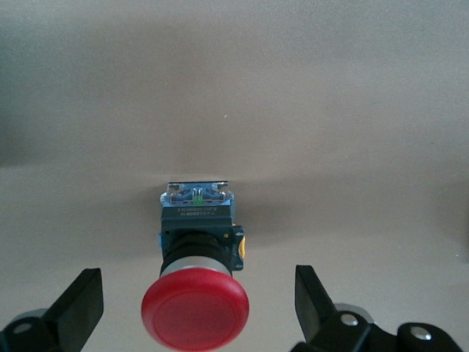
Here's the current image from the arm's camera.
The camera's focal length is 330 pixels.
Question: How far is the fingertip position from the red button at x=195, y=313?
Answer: 4.0 centimetres.

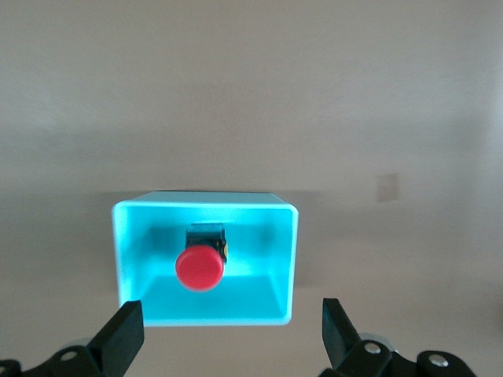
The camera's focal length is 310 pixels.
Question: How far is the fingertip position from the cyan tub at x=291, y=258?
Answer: 10.6 centimetres.

